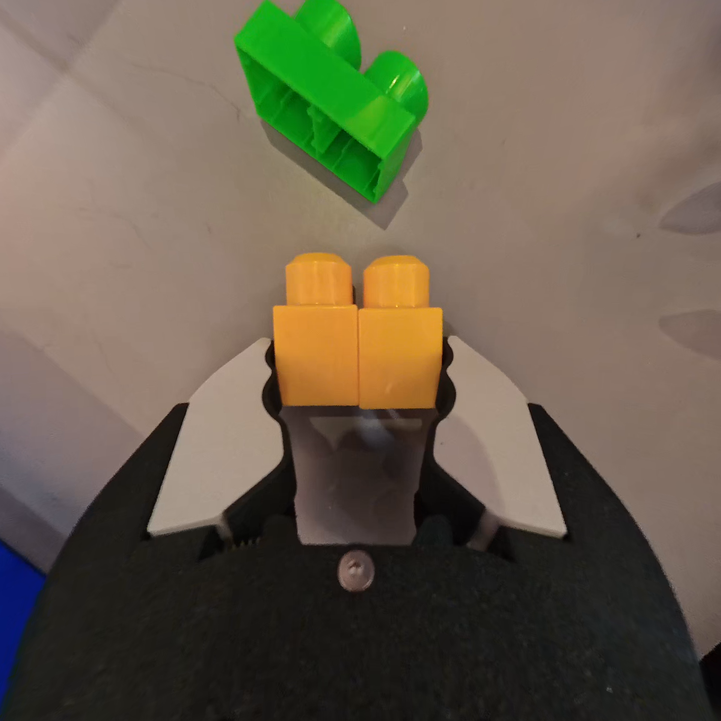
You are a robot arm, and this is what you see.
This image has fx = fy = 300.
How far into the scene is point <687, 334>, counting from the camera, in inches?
5.6in
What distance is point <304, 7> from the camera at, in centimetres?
10.6cm
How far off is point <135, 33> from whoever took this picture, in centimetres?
13.0cm
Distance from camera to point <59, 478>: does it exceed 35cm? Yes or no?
no
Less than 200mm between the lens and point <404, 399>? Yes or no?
yes
